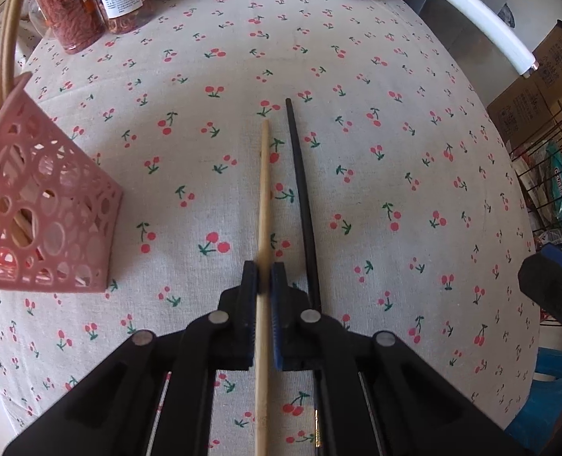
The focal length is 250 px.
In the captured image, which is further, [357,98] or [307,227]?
[357,98]

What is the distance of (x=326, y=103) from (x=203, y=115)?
0.289ft

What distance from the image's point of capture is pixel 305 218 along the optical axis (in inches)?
5.36

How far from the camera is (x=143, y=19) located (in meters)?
0.15

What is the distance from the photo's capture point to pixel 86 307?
0.362ft

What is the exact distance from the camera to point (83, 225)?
93 millimetres

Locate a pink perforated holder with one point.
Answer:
(42,213)

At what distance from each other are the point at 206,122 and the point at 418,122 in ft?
0.55

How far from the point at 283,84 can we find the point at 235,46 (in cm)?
6.0

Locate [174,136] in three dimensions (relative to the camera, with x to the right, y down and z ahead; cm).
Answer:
(-6.9, -5.9, 14.0)

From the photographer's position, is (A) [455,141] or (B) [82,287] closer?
(B) [82,287]

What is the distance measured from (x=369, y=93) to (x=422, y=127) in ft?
0.17

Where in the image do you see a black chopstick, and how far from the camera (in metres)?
(302, 188), 0.140 metres

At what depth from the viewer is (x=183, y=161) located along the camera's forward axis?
138mm

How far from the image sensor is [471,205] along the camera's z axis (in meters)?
0.16

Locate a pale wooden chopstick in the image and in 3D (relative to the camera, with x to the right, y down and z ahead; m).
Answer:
(264, 196), at (-0.009, -0.018, 0.136)

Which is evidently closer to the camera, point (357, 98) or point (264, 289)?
point (264, 289)

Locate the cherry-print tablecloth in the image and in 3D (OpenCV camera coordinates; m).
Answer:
(393, 157), at (0.081, -0.048, 0.156)

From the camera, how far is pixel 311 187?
0.471 ft

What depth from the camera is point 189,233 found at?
5.09 inches

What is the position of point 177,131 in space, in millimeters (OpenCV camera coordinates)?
(-67, -62, 141)
